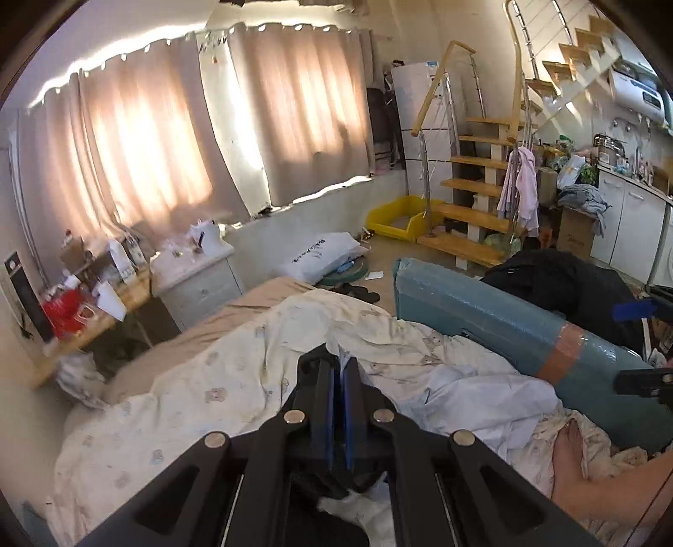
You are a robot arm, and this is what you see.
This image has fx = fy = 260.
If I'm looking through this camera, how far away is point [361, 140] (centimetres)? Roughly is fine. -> 206 cm.
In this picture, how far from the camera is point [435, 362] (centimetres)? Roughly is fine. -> 57 cm.
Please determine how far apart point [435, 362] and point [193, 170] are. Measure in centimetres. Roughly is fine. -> 165 cm.
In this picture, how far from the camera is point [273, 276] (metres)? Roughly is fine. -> 1.88 m.
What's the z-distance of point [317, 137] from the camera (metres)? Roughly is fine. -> 1.79 m.
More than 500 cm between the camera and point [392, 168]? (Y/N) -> N.
